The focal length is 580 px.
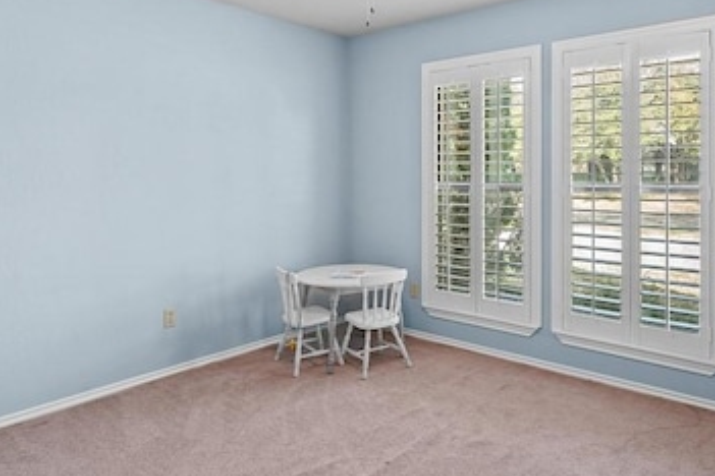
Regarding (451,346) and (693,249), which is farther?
(451,346)

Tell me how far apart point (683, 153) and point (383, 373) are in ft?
7.37

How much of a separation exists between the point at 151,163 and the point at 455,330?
94.9 inches

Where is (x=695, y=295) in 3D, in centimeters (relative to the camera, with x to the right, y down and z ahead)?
(186, 31, 311)

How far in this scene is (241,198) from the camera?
4.27 meters

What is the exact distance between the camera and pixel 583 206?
11.5ft

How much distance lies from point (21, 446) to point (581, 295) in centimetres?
309

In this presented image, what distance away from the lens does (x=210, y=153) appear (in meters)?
4.06

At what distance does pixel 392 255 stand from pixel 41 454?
2.65 meters

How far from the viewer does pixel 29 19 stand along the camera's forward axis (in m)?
3.17

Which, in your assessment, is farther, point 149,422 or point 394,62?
point 394,62

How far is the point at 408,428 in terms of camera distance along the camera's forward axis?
3.07m

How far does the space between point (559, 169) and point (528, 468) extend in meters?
1.84

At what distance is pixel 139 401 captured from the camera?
11.6 feet

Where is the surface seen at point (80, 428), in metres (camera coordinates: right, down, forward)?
(-1.38, 0.94, 3.20)

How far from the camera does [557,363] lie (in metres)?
3.80

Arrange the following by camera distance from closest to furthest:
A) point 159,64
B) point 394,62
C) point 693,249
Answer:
1. point 693,249
2. point 159,64
3. point 394,62

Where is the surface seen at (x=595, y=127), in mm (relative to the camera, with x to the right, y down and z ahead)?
(1465, -682, 3410)

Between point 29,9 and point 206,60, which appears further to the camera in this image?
point 206,60

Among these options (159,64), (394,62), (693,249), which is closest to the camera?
(693,249)

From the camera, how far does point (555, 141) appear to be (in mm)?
3629

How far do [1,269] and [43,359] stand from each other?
0.55 m

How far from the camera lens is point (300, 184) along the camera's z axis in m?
4.66
